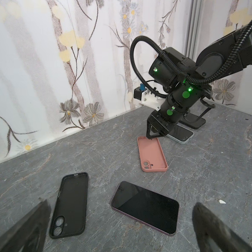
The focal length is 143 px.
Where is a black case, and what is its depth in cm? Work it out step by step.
Pixel: (72, 199)
Edges: (66, 236), (70, 174)
Apparent size = √((70 − 66)² + (236 − 174)²) = 62 px
Actual size ≈ 14.8 cm
Distance from the camera = focal length × actual size ÷ apparent size = 143 × 14.8 ÷ 62 = 34.1 cm
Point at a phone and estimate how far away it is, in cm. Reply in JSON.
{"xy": [145, 206], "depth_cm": 32.5}
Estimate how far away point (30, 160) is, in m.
0.490
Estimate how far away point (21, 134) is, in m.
0.535
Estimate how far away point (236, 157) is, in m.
0.416
